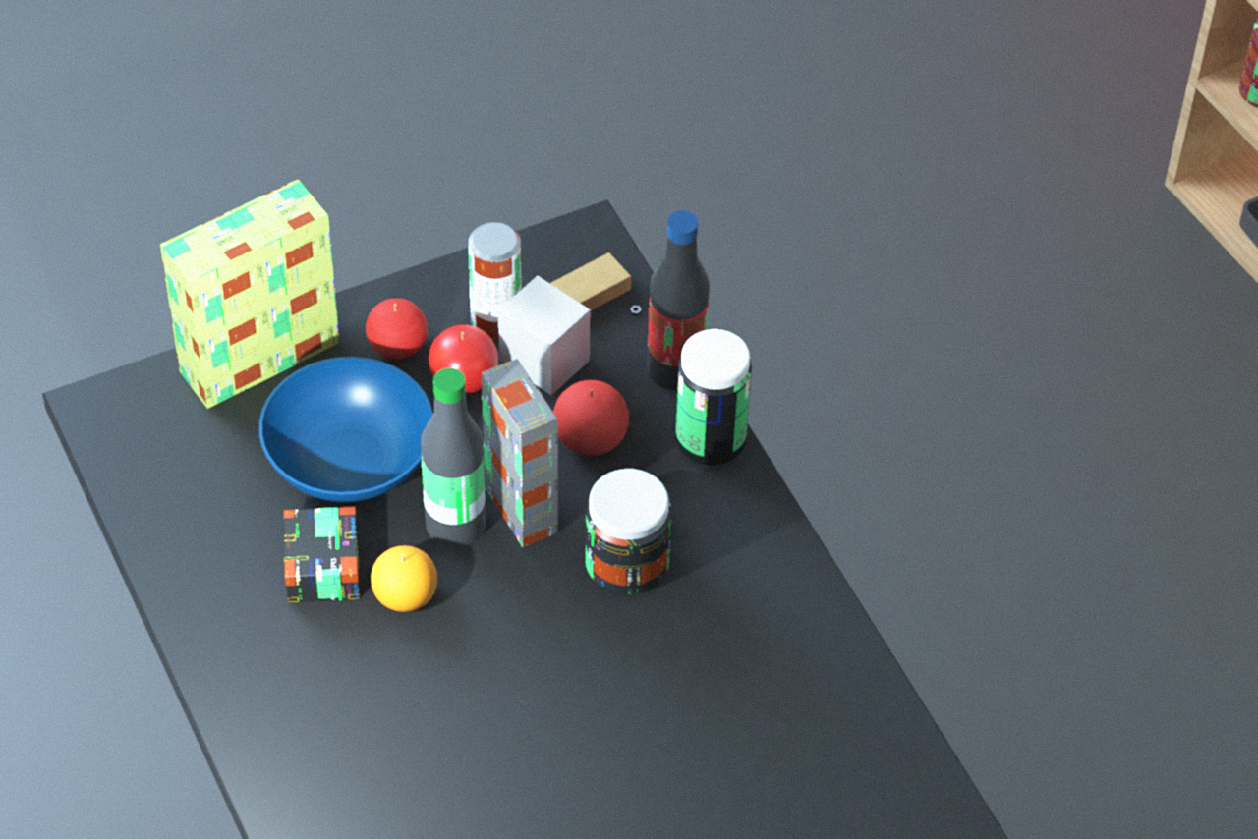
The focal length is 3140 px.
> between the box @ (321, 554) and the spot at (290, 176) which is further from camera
the spot at (290, 176)
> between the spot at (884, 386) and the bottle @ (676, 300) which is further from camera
the spot at (884, 386)
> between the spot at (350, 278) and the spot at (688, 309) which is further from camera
the spot at (350, 278)
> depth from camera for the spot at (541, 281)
3.24 m
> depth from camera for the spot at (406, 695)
3.02 m
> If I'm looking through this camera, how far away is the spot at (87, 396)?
3.24 m
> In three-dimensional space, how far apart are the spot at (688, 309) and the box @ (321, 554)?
0.44 m
